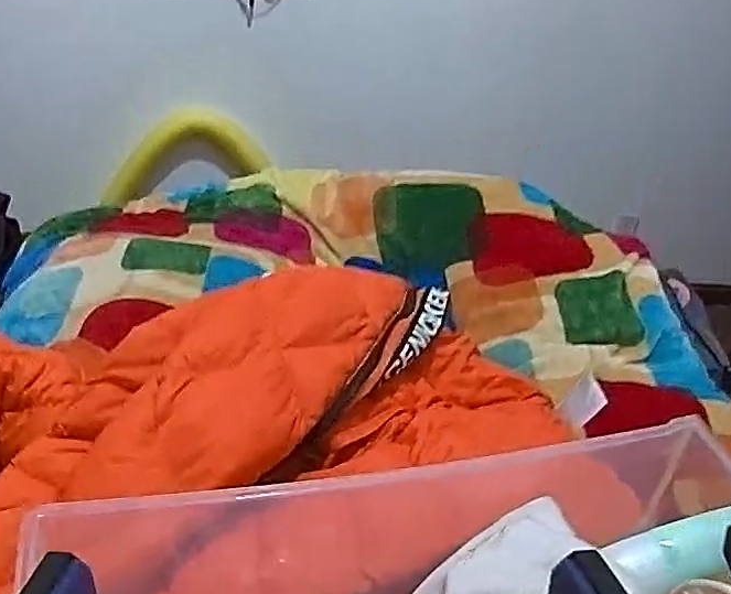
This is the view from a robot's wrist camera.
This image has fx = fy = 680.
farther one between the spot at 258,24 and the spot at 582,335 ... The spot at 258,24
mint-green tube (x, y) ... 678,540
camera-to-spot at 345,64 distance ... 1.6 m
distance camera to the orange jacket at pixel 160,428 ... 0.3 m
